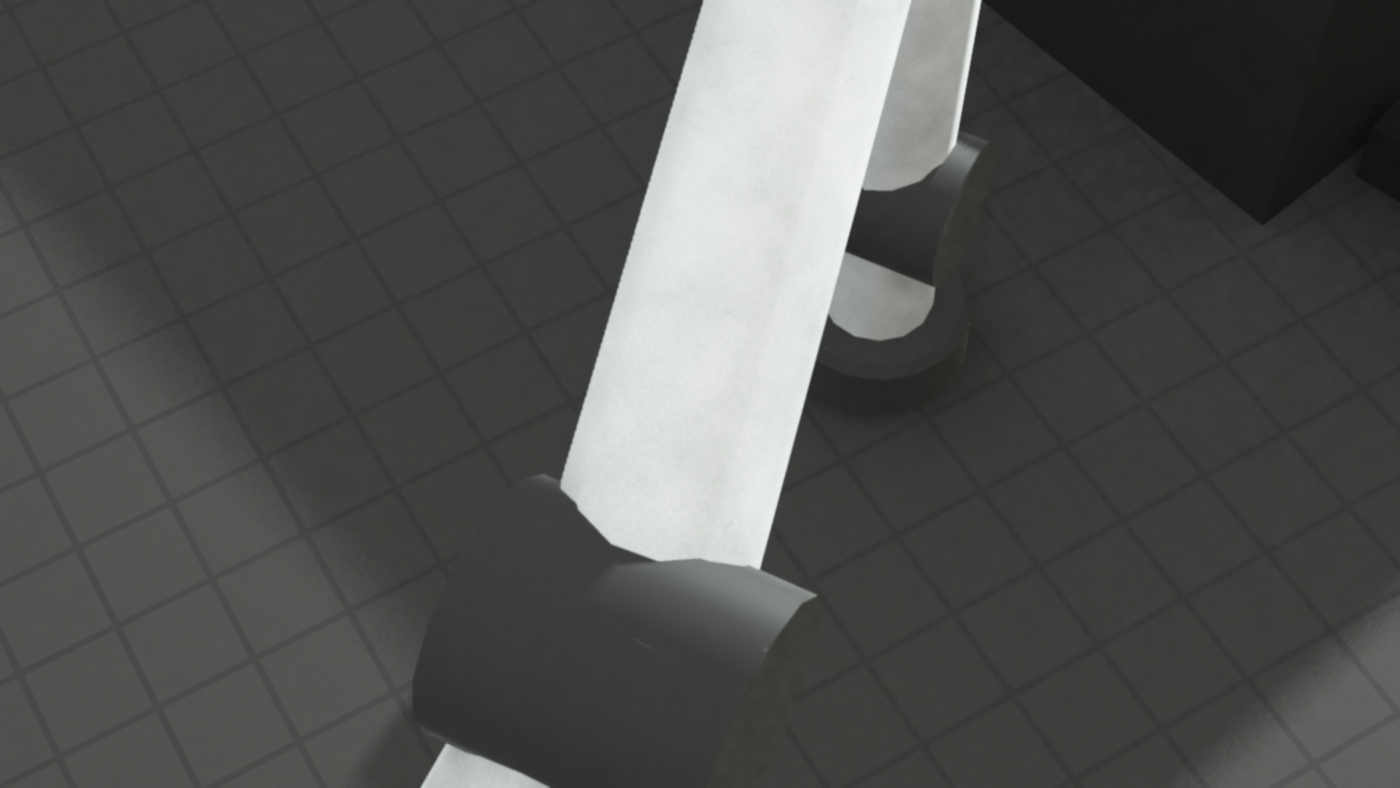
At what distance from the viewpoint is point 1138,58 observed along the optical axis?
103.1 centimetres

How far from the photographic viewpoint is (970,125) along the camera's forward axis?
106.3 cm

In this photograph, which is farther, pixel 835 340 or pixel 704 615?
pixel 835 340

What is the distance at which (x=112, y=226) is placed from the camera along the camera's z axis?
3.408 feet

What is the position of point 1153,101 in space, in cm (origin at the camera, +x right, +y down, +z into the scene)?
(20.3, -13.1, 104.1)

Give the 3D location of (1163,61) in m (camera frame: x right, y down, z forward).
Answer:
(0.203, -0.145, 1.018)

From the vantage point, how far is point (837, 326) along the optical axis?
962 millimetres

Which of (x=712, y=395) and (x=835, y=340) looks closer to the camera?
(x=712, y=395)

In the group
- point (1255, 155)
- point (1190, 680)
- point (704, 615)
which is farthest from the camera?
point (1255, 155)

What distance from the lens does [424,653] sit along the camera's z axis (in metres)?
0.475

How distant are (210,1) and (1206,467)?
515 millimetres

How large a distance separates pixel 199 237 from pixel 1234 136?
45.7 centimetres

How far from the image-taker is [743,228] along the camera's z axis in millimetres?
500

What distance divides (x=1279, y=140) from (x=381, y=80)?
407 millimetres

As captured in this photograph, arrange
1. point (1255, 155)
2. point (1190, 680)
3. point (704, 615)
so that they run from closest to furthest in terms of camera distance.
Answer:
point (704, 615) < point (1190, 680) < point (1255, 155)

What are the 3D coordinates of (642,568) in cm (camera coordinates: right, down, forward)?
(-1.2, 3.6, 47.4)

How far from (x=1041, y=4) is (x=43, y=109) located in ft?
1.516

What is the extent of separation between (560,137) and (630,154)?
3.4 centimetres

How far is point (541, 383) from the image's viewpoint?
39.01 inches

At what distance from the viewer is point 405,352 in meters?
1.000

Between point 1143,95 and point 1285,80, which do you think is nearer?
point 1285,80

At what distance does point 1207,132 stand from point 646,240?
0.570 m

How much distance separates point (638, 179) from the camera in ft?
3.442
